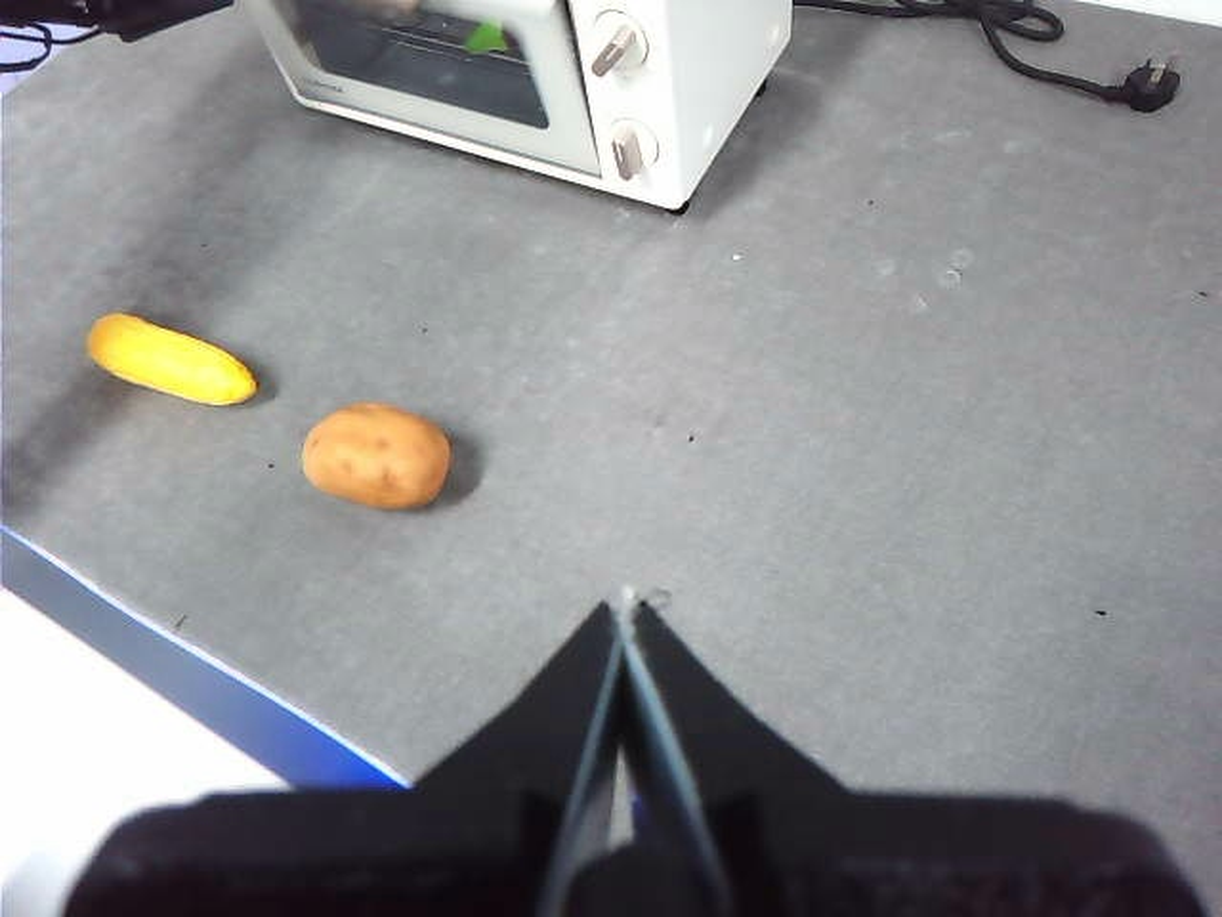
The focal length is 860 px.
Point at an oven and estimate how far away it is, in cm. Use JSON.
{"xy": [575, 79], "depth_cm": 54.8}
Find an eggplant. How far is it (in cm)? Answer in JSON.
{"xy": [491, 35], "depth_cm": 58.5}
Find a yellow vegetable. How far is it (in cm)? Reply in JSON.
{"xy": [174, 362], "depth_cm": 58.0}
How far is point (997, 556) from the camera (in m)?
0.487
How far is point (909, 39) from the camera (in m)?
0.721
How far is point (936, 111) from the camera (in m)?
0.673
